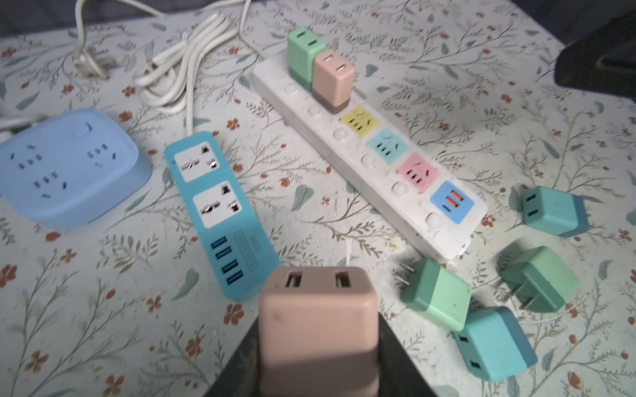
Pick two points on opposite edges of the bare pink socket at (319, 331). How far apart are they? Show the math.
Actual span ≈ 3.9 cm
Opposite edges: (259, 332), (378, 331)
Span in pixels = √((378 − 259)² + (332 − 331)²) = 119 px
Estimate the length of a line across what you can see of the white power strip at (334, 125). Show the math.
Actual span ≈ 29.9 cm
Opposite edges: (261, 62), (470, 242)
Span in pixels = √((470 − 261)² + (242 − 62)²) = 276 px
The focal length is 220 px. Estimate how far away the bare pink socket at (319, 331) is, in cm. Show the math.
Depth = focal length × actual span / span in pixels = 220 × 3.9 / 119 = 7.2 cm
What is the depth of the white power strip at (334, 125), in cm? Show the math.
Depth = focal length × actual span / span in pixels = 220 × 29.9 / 276 = 23.8 cm
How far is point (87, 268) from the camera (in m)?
0.20
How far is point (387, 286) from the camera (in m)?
0.21
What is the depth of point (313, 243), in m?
0.22
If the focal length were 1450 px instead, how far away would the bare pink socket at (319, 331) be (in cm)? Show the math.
Depth = focal length × actual span / span in pixels = 1450 × 3.9 / 119 = 47.5 cm
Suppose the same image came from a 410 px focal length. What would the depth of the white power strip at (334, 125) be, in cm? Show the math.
Depth = focal length × actual span / span in pixels = 410 × 29.9 / 276 = 44.4 cm
